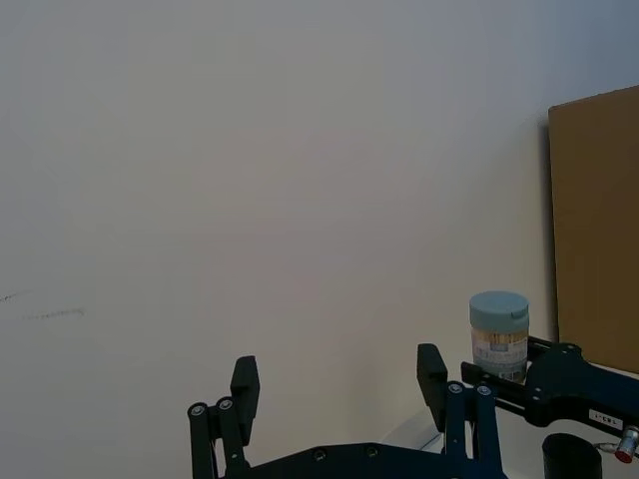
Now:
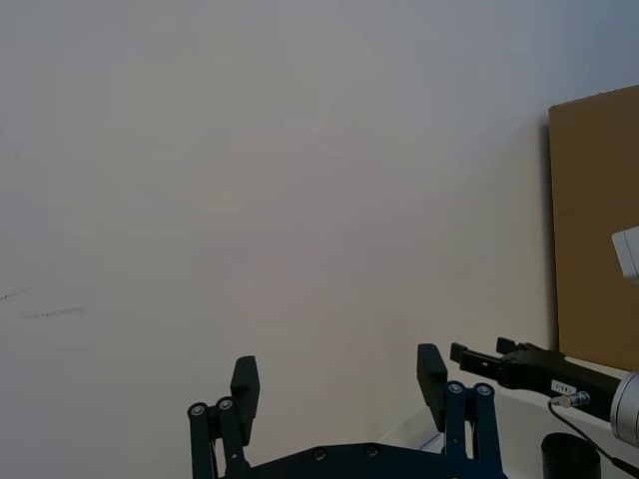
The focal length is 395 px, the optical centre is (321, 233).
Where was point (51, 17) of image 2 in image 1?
[50, 20]
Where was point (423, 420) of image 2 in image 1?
[422, 421]
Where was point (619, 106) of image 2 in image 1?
[618, 107]
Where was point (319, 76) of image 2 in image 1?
[317, 77]
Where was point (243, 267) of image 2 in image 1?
[241, 268]
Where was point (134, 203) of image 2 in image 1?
[133, 204]
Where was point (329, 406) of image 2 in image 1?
[328, 406]
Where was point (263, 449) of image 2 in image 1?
[261, 449]
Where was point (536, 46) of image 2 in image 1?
[536, 46]
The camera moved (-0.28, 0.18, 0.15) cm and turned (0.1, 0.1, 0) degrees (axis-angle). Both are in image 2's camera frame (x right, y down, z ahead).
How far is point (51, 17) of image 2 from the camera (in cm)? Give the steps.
In image 1: (50, 20)
Lens distortion: small
Without the rotation = (50, 20) rotated by (-0.1, -0.1, 0) degrees = (49, 21)
Shift in y = 21 − 17 = 4 px, too small to triangulate
Estimated depth ≈ 32.1 cm
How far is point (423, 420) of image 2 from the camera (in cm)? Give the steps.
In image 1: (422, 421)
Lens distortion: small
Without the rotation = (422, 421) rotated by (-0.1, -0.1, 0) degrees = (421, 422)
Shift in x = 421 − 423 = -2 px, too small to triangulate
Estimated depth ≈ 52.1 cm
